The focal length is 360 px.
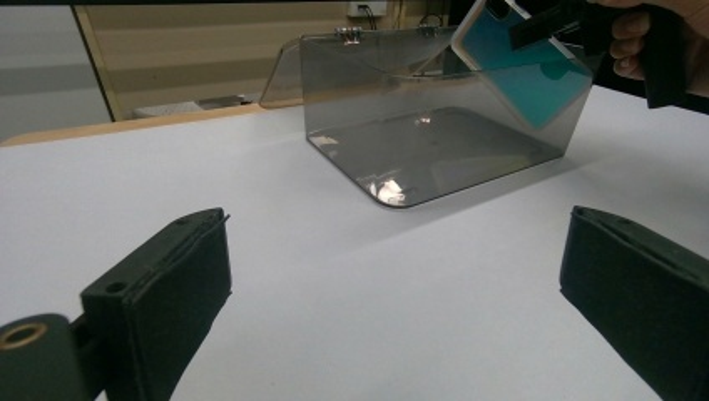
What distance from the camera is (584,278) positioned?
0.08 m

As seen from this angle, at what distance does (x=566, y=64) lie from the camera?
0.944 feet

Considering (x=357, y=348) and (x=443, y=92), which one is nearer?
(x=357, y=348)

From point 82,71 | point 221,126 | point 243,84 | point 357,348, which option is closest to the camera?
point 357,348

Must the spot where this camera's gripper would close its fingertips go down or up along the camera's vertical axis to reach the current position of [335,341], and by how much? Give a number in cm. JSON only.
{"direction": "down", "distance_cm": 6.2}

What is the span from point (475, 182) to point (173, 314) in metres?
0.27

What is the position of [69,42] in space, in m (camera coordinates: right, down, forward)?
(-0.861, -0.477, 1.083)

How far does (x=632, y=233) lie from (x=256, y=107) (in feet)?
1.45

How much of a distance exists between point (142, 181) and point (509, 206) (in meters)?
0.30

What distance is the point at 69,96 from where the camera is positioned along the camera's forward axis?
1.14 meters

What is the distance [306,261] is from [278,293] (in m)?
0.03

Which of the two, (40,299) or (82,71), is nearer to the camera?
(40,299)

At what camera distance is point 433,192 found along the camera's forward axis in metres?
0.28

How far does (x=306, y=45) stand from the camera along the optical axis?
0.31 m

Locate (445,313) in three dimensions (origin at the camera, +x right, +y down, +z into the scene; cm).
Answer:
(4.8, 6.0, 19.3)

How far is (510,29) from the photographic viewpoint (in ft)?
1.13

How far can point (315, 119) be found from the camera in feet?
1.11

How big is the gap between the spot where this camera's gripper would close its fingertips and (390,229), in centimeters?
14.1

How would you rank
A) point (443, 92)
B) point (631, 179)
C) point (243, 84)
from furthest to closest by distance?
point (243, 84) > point (631, 179) > point (443, 92)

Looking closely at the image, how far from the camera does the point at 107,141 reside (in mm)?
360

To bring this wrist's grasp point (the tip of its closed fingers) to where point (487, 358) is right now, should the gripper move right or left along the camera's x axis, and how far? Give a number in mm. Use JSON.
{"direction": "right", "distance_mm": 53}

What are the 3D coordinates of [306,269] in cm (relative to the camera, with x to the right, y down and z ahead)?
(-2.9, 4.1, 21.8)

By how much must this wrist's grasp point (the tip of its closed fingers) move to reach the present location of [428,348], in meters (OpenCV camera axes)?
(0.026, 0.064, 0.062)

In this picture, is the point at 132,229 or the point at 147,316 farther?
the point at 132,229

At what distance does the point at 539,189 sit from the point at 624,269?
25.6 cm

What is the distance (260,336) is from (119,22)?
4.384 ft

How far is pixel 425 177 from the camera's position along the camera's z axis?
0.27 m
